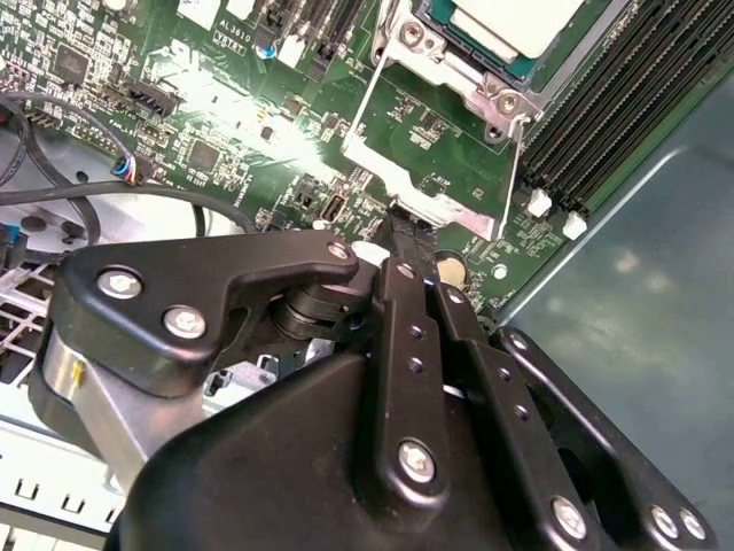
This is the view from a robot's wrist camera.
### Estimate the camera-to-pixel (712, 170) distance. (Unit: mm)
about 165 mm

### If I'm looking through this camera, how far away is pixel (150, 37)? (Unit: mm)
about 171 mm

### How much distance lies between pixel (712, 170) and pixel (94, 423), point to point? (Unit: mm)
about 204 mm

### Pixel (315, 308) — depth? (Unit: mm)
about 109 mm

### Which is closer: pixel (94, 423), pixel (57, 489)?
pixel (94, 423)

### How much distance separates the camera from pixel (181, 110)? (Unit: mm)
about 186 mm

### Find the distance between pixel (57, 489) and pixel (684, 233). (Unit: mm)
about 267 mm

